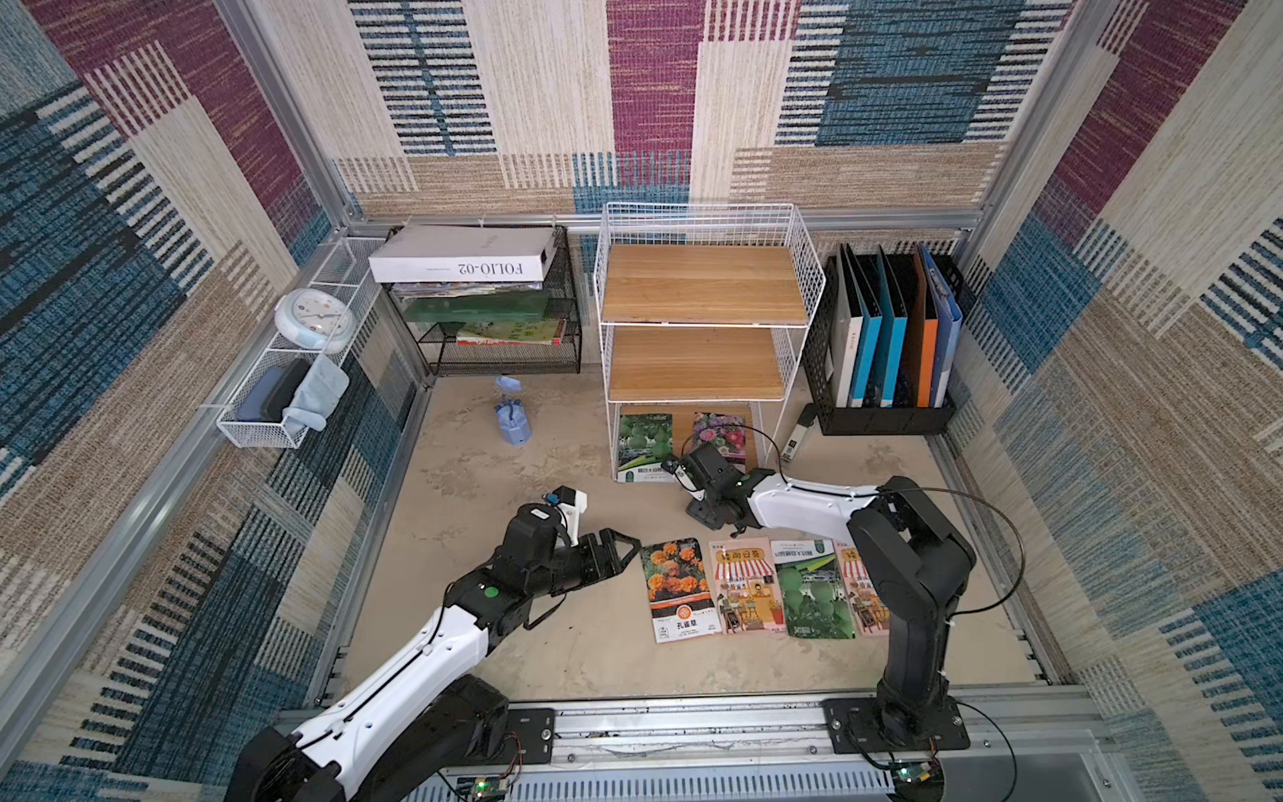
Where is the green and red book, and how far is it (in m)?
(550, 333), 1.022 m
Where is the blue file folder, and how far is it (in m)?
(947, 316), 0.881 m
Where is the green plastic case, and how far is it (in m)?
(527, 308), 1.016 m
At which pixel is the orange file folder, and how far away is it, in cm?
(927, 371), 98.8 cm
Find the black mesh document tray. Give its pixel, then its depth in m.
(442, 357), 1.143 m
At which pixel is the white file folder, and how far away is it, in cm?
(849, 322), 88.4 cm
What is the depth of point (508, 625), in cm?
58.3
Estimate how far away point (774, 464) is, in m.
1.05
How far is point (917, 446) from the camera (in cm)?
108.2
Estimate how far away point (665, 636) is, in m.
0.84
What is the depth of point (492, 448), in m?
1.08
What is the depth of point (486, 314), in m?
0.96
